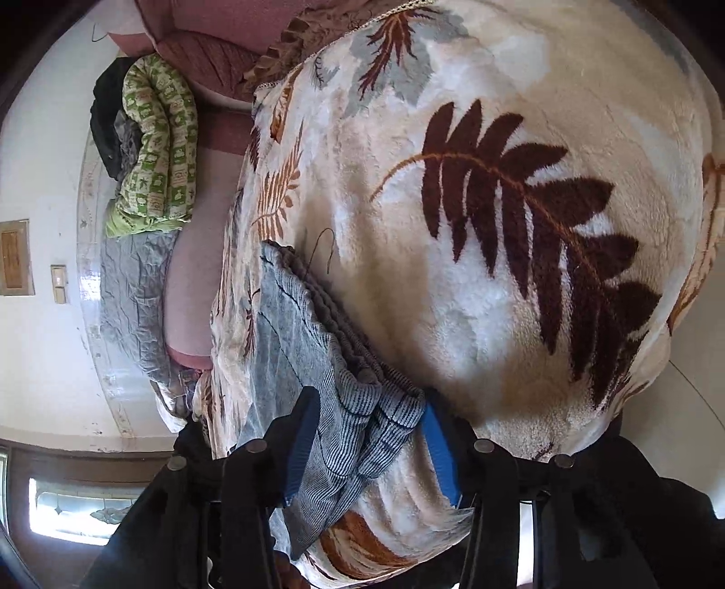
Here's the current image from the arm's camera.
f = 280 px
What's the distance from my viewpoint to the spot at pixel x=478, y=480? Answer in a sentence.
I'd say 6.5 cm.
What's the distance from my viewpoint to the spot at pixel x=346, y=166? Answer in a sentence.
I'd say 15.4 cm.
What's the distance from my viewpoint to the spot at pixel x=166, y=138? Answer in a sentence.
I'd say 38.8 cm.
